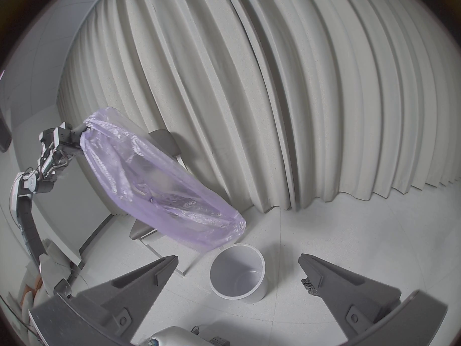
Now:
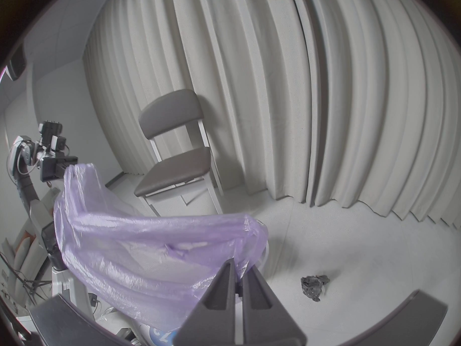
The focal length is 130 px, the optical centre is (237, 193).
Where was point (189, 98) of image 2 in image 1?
[165, 137]
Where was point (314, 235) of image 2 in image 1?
[307, 236]
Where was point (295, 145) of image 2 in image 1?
[268, 160]
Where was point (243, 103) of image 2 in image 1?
[214, 133]
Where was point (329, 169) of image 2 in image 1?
[304, 174]
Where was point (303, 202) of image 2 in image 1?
[289, 208]
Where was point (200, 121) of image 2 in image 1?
[178, 157]
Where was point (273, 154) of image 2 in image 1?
[250, 173]
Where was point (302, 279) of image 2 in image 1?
[303, 281]
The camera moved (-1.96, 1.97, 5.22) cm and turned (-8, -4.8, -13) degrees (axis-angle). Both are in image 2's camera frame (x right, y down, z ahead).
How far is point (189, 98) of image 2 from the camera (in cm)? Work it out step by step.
Match in image 1: (165, 137)
Lens distortion: too large to triangulate
Depth ≈ 61.1 cm
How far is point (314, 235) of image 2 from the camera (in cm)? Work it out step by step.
Match in image 1: (307, 236)
Lens distortion: too large to triangulate
Depth ≈ 63.5 cm
